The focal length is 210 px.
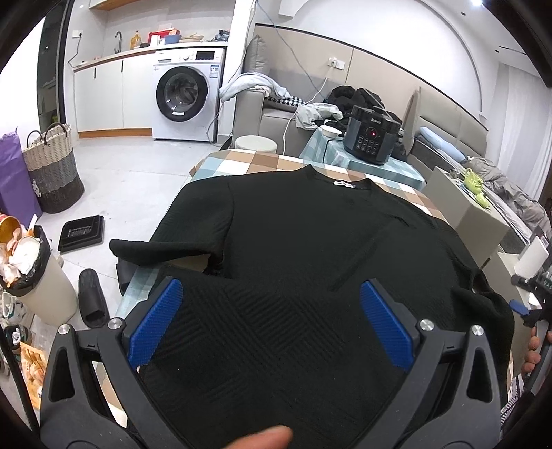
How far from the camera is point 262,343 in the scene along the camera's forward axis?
20.4 centimetres

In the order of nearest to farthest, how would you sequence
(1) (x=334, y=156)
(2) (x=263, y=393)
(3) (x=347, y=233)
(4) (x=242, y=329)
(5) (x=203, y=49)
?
(2) (x=263, y=393)
(4) (x=242, y=329)
(3) (x=347, y=233)
(1) (x=334, y=156)
(5) (x=203, y=49)

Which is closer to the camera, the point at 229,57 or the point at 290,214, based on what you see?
the point at 290,214

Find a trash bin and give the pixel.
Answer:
(31, 273)

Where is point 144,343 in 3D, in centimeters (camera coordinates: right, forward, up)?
(-5.1, 6.6, -5.1)

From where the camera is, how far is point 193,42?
3.913 ft

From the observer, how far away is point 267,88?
1395mm

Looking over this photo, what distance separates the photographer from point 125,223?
911 millimetres

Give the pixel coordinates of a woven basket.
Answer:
(52,169)

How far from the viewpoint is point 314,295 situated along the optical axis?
0.27 metres

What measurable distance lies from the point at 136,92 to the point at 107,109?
15.90 inches

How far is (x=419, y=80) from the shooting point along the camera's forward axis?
1669 millimetres

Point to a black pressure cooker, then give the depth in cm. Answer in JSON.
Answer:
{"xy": [371, 140], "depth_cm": 87.8}

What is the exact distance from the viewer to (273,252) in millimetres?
321

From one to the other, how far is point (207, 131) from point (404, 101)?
7.279 ft

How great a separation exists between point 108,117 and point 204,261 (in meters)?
2.23

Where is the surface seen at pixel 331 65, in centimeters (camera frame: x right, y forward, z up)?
(64.6, 168.1, 154.4)

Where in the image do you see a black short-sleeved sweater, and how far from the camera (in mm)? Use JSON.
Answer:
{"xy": [304, 248], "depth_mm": 338}

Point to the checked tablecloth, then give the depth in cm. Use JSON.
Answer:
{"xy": [242, 164], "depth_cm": 56.4}

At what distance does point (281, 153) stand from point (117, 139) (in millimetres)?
1659

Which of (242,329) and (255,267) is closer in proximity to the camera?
(242,329)

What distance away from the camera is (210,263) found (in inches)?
10.23
